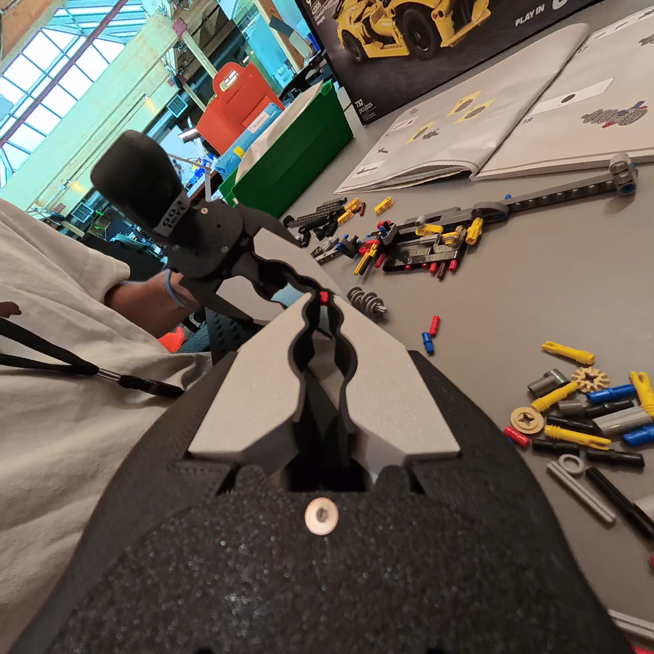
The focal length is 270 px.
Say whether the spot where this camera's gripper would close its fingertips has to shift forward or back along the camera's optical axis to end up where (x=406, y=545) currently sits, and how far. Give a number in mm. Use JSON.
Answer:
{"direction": "back", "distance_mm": 106}

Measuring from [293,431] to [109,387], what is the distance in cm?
23.9

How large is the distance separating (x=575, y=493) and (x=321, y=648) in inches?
4.95

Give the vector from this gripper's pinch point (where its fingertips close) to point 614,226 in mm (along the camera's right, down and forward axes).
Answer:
(169, -43, 8)

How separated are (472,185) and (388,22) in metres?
0.362

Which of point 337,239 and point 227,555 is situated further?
point 337,239

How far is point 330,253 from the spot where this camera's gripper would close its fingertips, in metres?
0.203

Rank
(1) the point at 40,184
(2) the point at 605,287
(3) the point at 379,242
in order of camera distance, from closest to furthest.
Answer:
(2) the point at 605,287
(3) the point at 379,242
(1) the point at 40,184

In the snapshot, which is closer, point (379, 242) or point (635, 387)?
point (635, 387)

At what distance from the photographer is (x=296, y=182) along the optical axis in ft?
1.854

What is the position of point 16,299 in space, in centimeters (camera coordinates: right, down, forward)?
(-25.7, -2.3, 22.8)

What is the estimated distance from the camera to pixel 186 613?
0.129ft

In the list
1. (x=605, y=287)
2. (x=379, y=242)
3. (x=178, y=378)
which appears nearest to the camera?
(x=605, y=287)

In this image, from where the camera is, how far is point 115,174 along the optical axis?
15.3 cm

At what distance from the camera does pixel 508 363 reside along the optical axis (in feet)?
0.507

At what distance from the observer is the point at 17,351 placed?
0.677 feet

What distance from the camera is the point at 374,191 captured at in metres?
0.379

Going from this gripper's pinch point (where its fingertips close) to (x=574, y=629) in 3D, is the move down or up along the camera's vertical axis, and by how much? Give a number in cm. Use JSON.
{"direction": "down", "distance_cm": 5.7}

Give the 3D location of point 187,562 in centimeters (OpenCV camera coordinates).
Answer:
(-2.2, 3.8, 4.4)

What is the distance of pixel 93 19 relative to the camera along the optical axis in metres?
4.305

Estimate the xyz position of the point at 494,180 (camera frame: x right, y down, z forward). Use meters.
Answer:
(0.150, -0.131, 0.245)

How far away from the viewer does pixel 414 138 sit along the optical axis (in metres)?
0.383

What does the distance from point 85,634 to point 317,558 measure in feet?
0.107

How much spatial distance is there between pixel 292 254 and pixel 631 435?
21.9 centimetres

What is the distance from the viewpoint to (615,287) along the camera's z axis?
0.144 metres

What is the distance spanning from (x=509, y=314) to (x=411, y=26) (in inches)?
19.31

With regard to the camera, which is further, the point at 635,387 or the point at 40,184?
the point at 40,184
